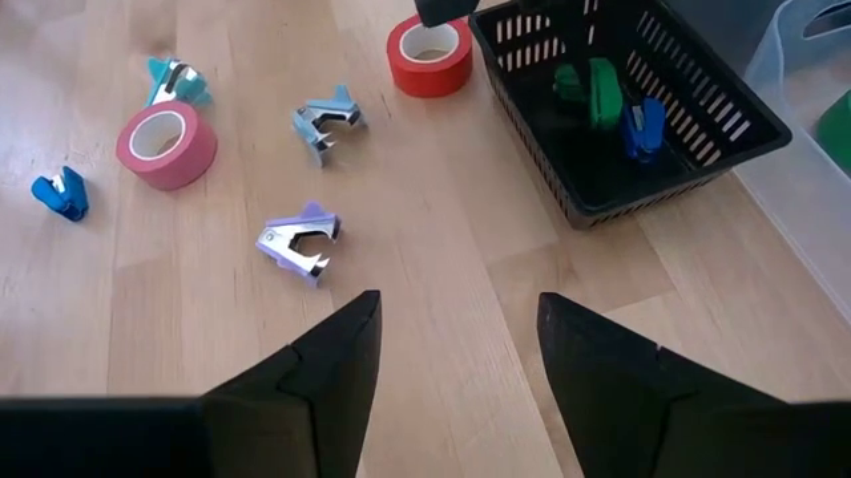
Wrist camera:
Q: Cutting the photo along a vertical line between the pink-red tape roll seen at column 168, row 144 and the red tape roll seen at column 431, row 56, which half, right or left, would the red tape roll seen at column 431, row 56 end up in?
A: right
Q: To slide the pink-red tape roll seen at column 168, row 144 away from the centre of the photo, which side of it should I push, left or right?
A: right
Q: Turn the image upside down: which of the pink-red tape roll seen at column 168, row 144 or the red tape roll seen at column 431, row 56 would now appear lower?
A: the red tape roll
